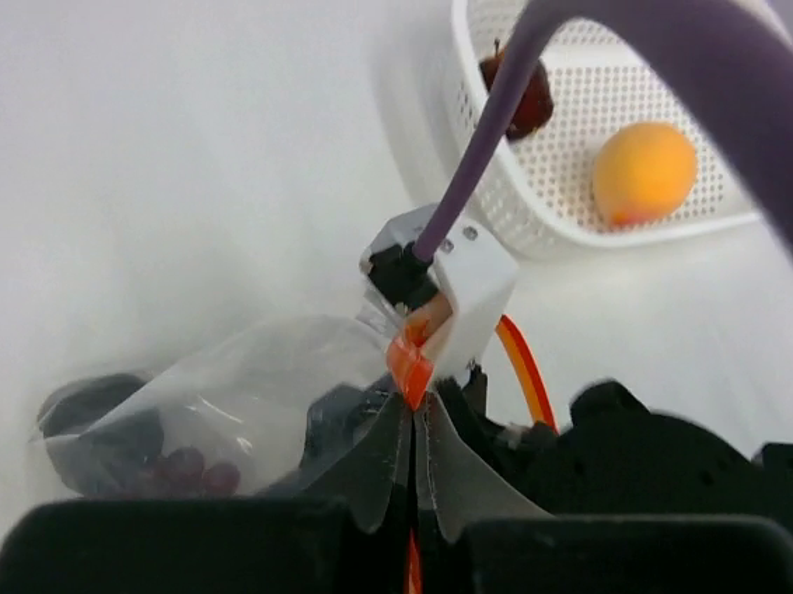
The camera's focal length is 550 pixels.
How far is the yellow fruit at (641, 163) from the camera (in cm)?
43.8
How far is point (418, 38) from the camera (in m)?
0.472
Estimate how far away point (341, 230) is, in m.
0.401
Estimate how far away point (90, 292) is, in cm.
33.6
